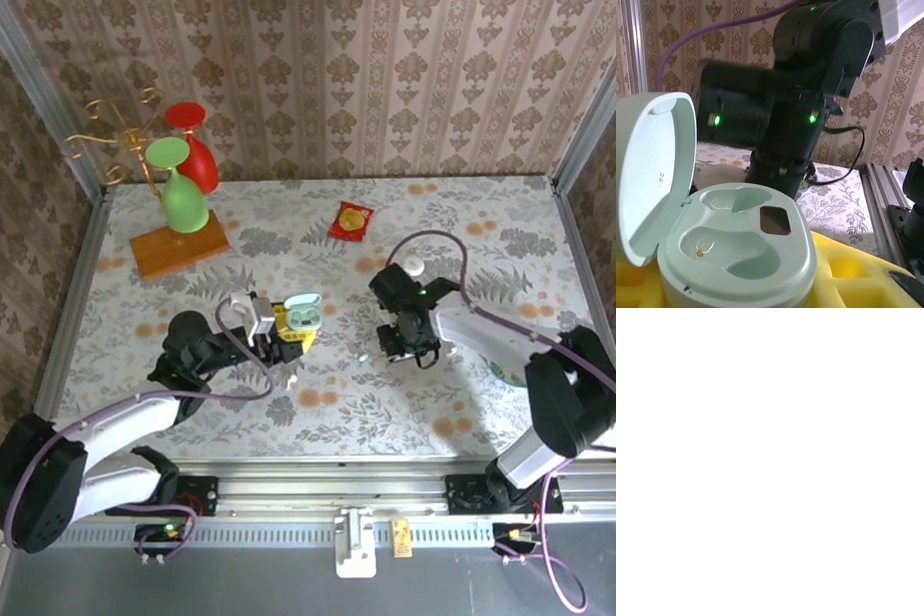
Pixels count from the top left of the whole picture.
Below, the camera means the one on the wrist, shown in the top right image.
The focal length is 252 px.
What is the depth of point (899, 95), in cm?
61.2
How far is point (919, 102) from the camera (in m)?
0.606
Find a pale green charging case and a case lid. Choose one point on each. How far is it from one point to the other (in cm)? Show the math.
Pale green charging case: pixel (742, 250), depth ≈ 6.3 cm
Case lid: pixel (639, 175), depth ≈ 6.7 cm
Difference in the image plane ≈ 3.3 cm
Depth difference = 6.7 - 6.3 = 0.4 cm
Total distance = √(difference in the image plane² + depth difference²) = √(3.3² + 0.4²) = 3.3 cm
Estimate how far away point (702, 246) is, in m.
0.063
